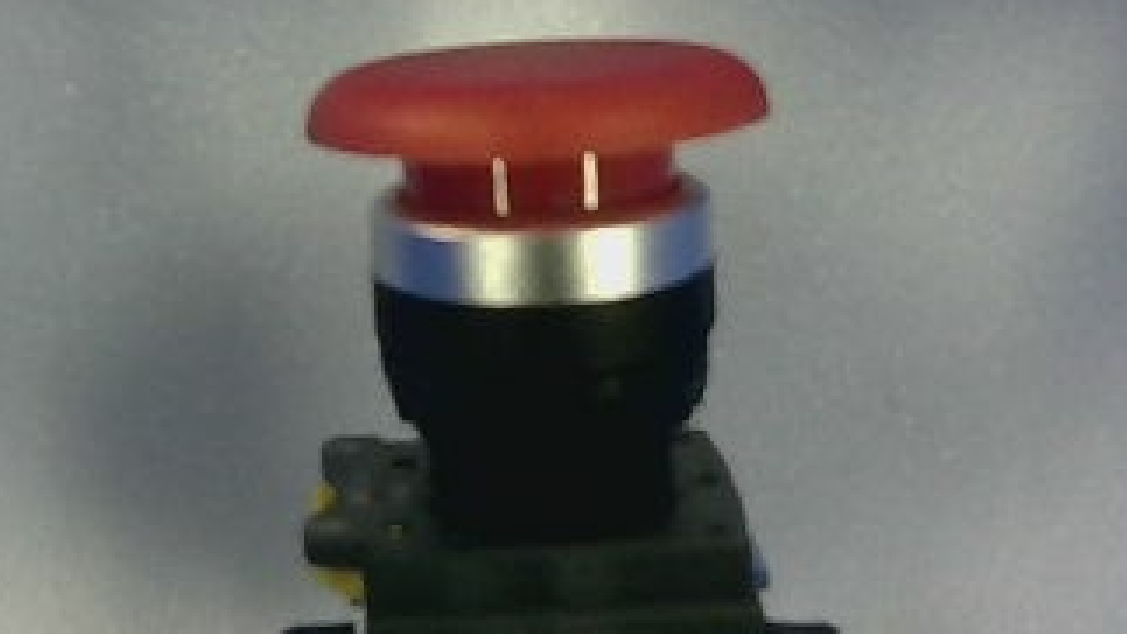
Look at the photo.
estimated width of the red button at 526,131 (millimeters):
15
